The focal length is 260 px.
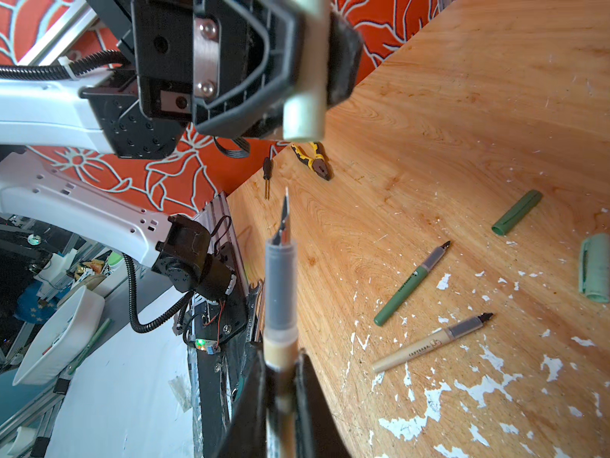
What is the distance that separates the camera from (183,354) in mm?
424

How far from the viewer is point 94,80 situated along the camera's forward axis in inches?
7.55

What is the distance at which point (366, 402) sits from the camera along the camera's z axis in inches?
10.63

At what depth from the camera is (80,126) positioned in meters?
0.200

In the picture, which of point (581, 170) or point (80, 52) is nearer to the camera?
point (581, 170)

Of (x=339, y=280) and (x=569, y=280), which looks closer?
(x=569, y=280)

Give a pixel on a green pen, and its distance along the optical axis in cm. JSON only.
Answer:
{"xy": [410, 283], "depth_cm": 30.5}

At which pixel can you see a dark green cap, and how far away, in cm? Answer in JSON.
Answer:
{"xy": [517, 212], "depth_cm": 29.1}

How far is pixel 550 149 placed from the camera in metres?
0.324

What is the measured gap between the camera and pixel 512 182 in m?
0.325

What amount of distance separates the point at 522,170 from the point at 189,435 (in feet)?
1.717

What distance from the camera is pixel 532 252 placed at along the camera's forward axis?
0.276m

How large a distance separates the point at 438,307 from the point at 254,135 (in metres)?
0.268

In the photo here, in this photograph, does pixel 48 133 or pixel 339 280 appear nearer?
pixel 48 133

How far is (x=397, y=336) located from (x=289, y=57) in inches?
11.41

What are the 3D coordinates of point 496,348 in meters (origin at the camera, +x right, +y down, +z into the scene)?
(0.168, 0.099, 0.248)

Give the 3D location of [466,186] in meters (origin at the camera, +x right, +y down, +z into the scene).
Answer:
(0.205, -0.052, 0.350)

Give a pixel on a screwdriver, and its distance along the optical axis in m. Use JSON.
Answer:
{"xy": [265, 174], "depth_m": 0.609}

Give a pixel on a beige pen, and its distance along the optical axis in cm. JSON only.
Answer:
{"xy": [281, 277], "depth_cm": 7.8}

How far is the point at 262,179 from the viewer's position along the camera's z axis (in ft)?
2.047

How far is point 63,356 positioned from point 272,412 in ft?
2.583

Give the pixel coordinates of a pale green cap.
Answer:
(595, 268)
